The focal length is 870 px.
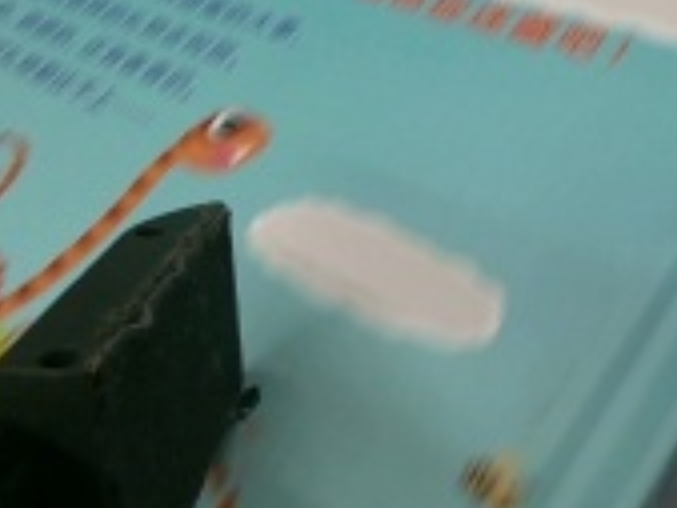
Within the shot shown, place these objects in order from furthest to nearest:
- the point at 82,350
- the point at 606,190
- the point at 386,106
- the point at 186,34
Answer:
1. the point at 186,34
2. the point at 386,106
3. the point at 606,190
4. the point at 82,350

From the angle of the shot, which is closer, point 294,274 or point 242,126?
point 294,274

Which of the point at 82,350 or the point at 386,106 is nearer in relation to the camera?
the point at 82,350

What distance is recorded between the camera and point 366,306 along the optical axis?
0.099 metres

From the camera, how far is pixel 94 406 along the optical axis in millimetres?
68

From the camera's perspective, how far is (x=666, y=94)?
105mm

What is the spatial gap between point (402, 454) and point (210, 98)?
0.077 metres

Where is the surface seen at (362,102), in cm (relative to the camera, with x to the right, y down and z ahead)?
(0.4, -2.2, 12.8)

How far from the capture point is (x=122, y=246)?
0.088 meters

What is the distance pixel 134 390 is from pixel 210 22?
0.105 meters

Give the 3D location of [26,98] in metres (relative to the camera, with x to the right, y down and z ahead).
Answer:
(-0.056, -0.028, 0.165)

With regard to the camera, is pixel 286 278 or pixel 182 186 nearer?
pixel 286 278

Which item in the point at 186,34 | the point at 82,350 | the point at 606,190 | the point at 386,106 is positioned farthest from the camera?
the point at 186,34

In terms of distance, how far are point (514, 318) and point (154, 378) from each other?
0.038m

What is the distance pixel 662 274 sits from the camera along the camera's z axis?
0.089m

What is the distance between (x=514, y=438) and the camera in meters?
0.084

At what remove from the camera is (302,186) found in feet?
0.391

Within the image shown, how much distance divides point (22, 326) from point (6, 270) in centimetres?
1.4

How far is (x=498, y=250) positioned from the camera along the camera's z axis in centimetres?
9.8

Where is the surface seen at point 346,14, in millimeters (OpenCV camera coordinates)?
(2, -41, 149)

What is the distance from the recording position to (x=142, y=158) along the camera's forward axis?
138 mm

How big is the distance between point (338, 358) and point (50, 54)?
10.5 cm

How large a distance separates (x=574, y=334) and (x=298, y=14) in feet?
0.291
